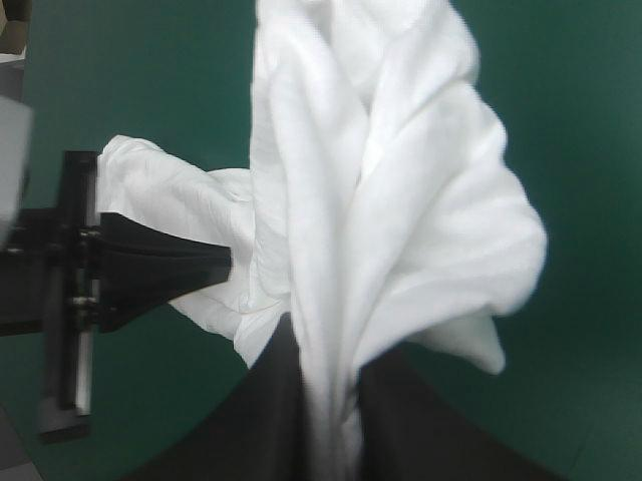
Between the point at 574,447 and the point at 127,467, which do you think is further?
the point at 127,467

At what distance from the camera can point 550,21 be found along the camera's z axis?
8.31 inches

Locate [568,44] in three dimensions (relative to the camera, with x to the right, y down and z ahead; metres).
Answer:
(0.102, -0.071, 0.205)

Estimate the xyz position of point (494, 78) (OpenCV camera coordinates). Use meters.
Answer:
(0.079, -0.063, 0.226)

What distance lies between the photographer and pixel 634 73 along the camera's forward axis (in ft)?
0.62

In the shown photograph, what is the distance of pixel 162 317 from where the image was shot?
0.42m

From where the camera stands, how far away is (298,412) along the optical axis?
0.08 meters

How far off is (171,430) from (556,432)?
0.984ft

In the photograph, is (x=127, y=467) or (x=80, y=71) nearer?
(x=127, y=467)

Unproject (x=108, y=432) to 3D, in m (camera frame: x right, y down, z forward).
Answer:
(-0.198, 0.202, 0.470)

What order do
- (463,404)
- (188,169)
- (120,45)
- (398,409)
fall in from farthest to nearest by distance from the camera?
(120,45)
(188,169)
(463,404)
(398,409)

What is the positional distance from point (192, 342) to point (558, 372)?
0.876 feet

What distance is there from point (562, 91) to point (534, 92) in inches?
0.45

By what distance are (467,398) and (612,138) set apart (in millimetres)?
126

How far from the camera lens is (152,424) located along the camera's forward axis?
0.41 metres

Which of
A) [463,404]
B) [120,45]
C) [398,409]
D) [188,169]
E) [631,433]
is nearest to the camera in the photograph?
[398,409]

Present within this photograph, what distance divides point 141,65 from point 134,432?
0.33 m

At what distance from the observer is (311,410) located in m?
0.09

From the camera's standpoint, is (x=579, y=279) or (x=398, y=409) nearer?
(x=398, y=409)

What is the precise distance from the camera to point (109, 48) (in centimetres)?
52.2

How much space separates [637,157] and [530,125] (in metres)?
0.04

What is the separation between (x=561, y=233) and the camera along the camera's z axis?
20.3 centimetres

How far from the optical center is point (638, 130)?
0.612 feet
